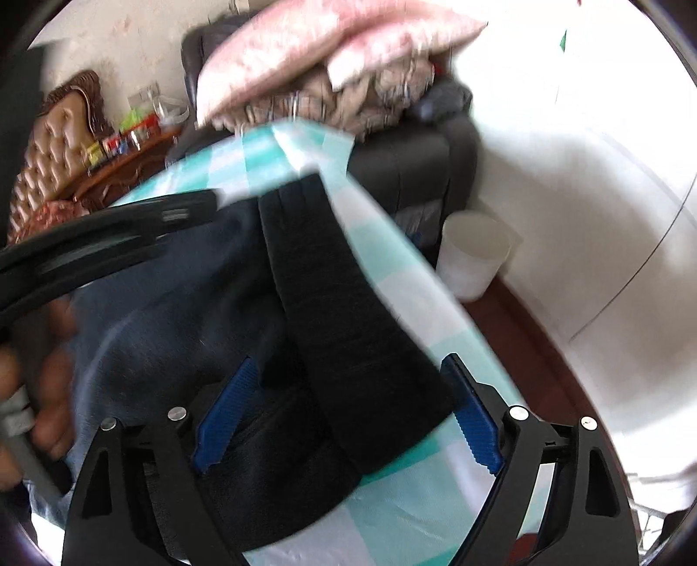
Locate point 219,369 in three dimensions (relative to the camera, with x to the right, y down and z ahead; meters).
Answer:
(-0.078, 0.048, 0.140)

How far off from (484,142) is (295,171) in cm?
71.4

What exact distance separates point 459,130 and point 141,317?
0.841m

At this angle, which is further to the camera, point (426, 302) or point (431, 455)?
point (426, 302)

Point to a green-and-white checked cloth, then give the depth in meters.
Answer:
[414,279], 0.201 meters

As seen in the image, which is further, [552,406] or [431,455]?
[552,406]

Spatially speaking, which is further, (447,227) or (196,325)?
(447,227)

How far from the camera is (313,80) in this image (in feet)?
1.707

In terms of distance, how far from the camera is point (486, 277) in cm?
80.1

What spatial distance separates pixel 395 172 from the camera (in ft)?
2.106

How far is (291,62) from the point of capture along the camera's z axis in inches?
16.61

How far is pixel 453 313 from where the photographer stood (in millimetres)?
184

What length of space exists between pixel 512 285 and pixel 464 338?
855 millimetres

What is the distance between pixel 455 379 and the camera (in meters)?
0.099

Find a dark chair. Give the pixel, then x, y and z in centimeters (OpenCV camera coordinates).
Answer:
[405,161], at (14.2, -33.4, 63.7)

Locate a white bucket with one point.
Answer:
[473,261]

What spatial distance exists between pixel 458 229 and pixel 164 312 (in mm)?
881

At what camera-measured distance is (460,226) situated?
846 mm

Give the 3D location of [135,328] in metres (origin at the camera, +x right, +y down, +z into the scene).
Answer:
(-0.164, 0.030, 0.152)

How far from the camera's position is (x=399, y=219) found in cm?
77.9

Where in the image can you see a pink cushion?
[327,48]
